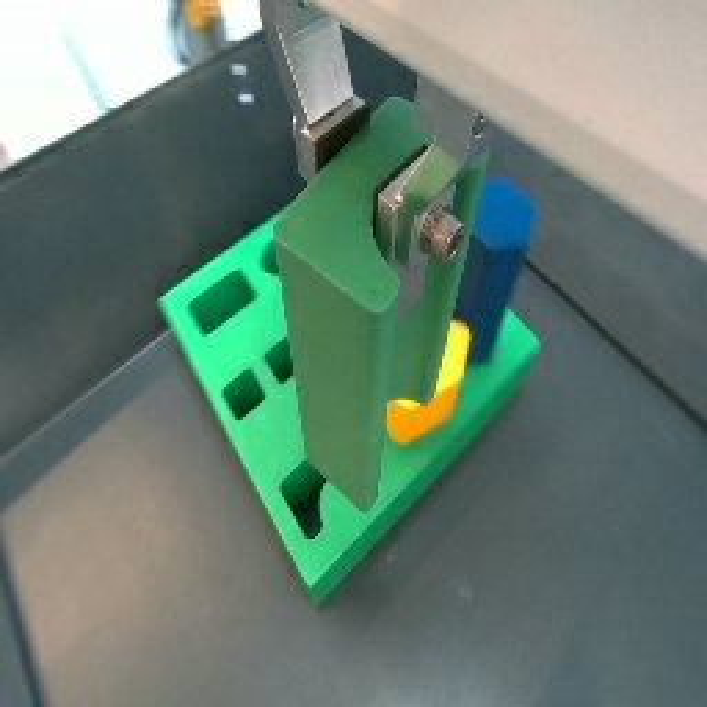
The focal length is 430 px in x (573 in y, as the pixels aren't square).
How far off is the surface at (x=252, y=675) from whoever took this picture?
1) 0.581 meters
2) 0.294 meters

2

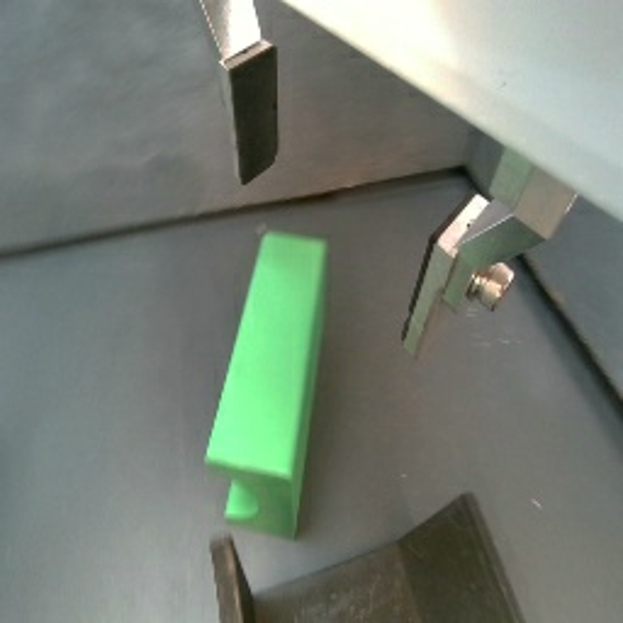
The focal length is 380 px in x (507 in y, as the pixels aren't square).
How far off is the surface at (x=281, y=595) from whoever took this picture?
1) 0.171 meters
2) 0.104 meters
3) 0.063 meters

1

